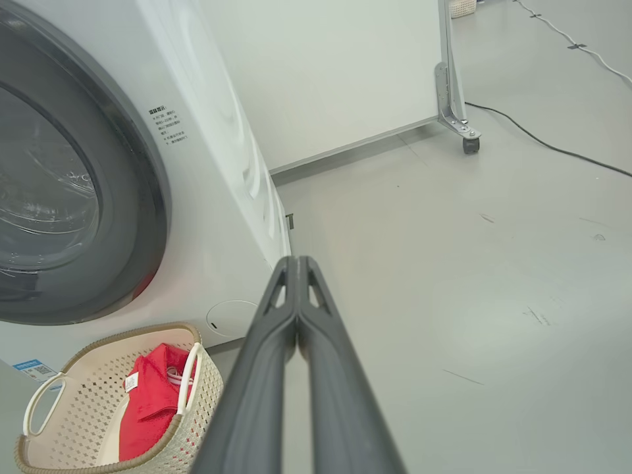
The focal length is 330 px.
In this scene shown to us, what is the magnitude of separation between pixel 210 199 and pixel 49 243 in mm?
254

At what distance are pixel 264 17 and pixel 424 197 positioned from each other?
1.901 feet

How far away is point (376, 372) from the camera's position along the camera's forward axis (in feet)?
1.75

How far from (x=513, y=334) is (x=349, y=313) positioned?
27.2 centimetres

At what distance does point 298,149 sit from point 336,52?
256 millimetres

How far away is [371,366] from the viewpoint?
1.786 feet

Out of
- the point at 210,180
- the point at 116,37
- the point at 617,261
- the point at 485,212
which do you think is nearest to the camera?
the point at 116,37

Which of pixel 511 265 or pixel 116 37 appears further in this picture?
pixel 511 265

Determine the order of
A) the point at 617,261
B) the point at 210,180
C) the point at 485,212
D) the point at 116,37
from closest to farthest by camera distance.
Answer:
1. the point at 116,37
2. the point at 210,180
3. the point at 617,261
4. the point at 485,212

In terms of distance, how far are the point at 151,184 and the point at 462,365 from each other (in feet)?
1.68

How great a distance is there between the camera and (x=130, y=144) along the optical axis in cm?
33.3

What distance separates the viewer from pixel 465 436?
0.43 meters

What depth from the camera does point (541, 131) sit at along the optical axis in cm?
96.8

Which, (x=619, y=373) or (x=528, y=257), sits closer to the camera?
(x=619, y=373)

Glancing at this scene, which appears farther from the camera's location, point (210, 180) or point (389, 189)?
point (389, 189)

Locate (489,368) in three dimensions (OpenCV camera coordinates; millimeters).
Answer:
(260, 198, 496)

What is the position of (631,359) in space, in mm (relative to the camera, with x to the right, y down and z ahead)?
(433, 168, 455)

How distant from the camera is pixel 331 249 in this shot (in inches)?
32.36

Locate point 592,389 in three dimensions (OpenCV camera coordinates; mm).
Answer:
(367, 203, 438)

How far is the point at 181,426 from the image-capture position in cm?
38.5

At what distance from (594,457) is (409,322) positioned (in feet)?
0.95

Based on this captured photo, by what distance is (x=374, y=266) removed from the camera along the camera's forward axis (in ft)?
2.41

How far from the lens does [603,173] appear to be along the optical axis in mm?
771
